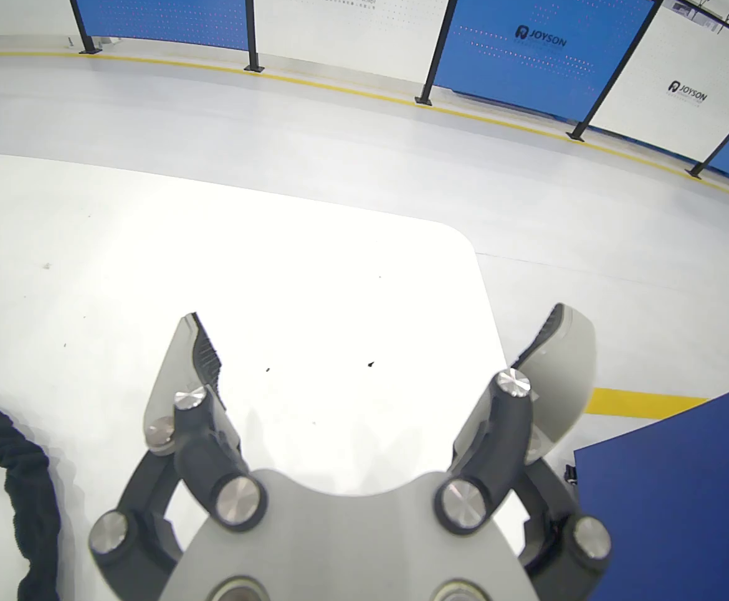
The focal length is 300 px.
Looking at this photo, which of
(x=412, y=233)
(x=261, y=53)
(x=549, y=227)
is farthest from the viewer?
(x=261, y=53)

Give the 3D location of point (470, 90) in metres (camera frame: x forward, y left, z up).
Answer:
(2.338, -0.856, 1.683)

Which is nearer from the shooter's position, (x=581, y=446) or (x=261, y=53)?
(x=581, y=446)

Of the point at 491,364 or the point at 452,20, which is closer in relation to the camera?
the point at 491,364

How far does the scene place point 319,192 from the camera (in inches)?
58.00

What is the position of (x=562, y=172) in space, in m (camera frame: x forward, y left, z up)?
(2.134, -1.465, 0.938)

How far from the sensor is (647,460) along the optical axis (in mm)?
690

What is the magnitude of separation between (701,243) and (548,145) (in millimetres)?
1297

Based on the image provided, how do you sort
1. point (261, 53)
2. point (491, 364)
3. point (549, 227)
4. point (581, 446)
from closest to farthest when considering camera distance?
point (491, 364) → point (581, 446) → point (549, 227) → point (261, 53)

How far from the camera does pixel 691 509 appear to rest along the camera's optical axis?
54.2 cm

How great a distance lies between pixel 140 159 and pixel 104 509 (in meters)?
1.739

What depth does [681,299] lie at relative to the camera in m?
1.483

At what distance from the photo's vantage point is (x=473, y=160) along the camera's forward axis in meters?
1.977

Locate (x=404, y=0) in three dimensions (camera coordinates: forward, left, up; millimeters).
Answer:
(1932, -273, 2045)

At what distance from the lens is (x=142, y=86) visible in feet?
6.192

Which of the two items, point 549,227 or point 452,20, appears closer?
point 549,227

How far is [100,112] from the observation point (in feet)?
5.346

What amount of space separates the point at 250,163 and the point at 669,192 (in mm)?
3179

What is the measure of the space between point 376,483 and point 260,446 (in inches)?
3.56

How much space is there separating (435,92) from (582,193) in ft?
4.802

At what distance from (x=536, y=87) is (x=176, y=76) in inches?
106.48

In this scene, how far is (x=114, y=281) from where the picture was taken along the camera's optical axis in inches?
11.55

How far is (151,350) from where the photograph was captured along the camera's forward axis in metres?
0.256
